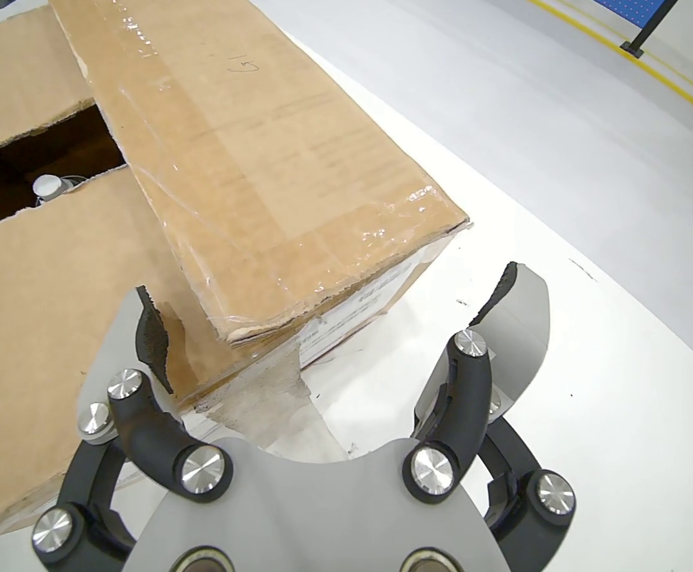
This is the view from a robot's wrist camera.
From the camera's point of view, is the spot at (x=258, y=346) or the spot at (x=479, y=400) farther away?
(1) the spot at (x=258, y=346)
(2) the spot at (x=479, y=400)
(1) the spot at (x=258, y=346)
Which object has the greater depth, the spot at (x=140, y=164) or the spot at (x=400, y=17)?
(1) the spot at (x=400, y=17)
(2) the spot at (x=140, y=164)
(1) the spot at (x=400, y=17)
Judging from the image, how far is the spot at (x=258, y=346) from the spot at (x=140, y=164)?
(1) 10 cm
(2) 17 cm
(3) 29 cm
(1) 10 cm
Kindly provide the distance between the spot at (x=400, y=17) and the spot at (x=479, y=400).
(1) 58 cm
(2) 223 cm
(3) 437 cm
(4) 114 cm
(2) 223 cm
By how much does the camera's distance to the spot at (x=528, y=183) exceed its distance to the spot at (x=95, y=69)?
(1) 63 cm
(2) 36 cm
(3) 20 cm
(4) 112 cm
(4) 112 cm
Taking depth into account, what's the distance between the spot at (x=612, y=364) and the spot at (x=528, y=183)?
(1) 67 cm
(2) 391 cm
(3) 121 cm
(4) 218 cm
(3) 121 cm
